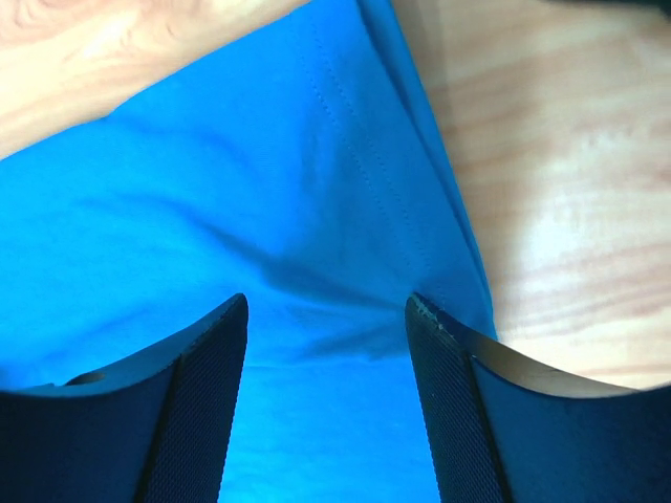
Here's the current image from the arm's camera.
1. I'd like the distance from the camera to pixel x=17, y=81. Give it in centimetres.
Around 17.0 centimetres.
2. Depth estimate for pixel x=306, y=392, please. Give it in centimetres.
17.5 centimetres, roughly.
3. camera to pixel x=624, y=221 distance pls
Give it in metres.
Looks like 0.123 metres.
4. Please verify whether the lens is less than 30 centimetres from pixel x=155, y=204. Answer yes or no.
Yes.
